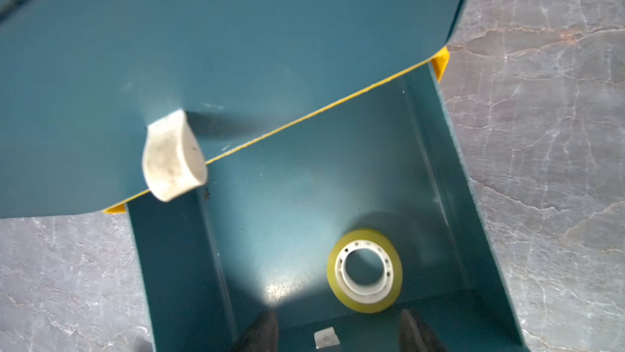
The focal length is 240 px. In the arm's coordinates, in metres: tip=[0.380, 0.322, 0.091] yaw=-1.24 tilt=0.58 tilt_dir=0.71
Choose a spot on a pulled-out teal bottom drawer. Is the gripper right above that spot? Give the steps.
Pulled-out teal bottom drawer: pixel (234, 246)
Where the gripper would land: (360, 276)
Gap right in the picture ≈ -0.101 m
Gap up in the picture ≈ 0.015 m
Picture right, in the arm's axes = (cos(yaw), sin(yaw)) = (cos(-1.24), sin(-1.24)) = (0.325, -0.946)
Picture up, in the arm's axes = (-sin(yaw), cos(yaw)) = (0.946, 0.325)
Move = gap right × picture right + gap up × picture up = -0.101 × (0.325, -0.946) + 0.015 × (0.946, 0.325) = (-0.019, 0.100) m
Target = tip + move = (0.380, 0.322) + (-0.019, 0.100) = (0.361, 0.422) m
Distance to move = √((-0.019)² + 0.100²) = 0.102 m
Lined up (within 0.02 m)? 0.102 ≥ 0.02, so no
